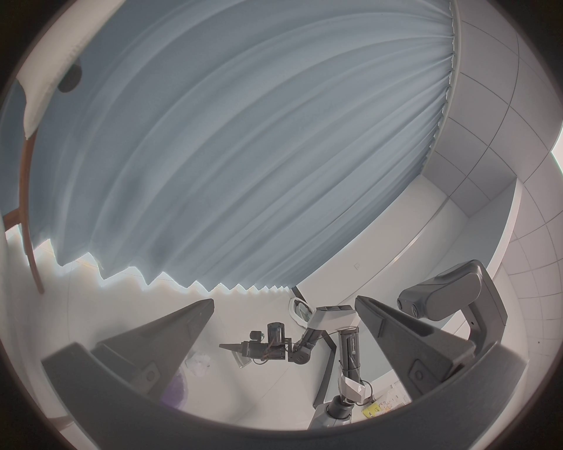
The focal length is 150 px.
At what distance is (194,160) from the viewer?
0.386 m

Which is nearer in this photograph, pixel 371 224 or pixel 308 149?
pixel 308 149

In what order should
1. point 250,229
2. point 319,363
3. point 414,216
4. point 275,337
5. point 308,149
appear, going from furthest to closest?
point 414,216 > point 319,363 > point 250,229 > point 308,149 > point 275,337

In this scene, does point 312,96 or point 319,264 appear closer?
point 312,96

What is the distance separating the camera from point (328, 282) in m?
2.039

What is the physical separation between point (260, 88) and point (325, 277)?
2200 millimetres

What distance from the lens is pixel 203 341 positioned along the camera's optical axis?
605mm

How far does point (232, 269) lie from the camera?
2.797 feet

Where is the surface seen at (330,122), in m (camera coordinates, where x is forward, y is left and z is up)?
(0.455, -0.167, 0.363)

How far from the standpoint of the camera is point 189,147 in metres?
0.303

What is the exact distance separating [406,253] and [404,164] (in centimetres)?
118.0

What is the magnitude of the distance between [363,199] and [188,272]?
1.350 m

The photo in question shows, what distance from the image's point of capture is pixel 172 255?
20.43 inches

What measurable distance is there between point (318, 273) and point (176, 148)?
2195 mm

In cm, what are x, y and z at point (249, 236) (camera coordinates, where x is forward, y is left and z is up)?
(80.5, 18.0, -6.1)

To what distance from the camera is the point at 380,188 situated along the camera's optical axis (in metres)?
1.202

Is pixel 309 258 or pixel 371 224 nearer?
pixel 309 258

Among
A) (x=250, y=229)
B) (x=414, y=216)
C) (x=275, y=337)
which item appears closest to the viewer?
(x=275, y=337)

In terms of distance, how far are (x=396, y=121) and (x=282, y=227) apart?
92.4 cm

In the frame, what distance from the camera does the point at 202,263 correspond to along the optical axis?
0.696 metres

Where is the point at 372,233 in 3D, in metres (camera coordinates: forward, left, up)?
(1.941, -1.261, -0.113)

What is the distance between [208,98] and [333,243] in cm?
157.4

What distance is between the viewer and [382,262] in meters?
1.776
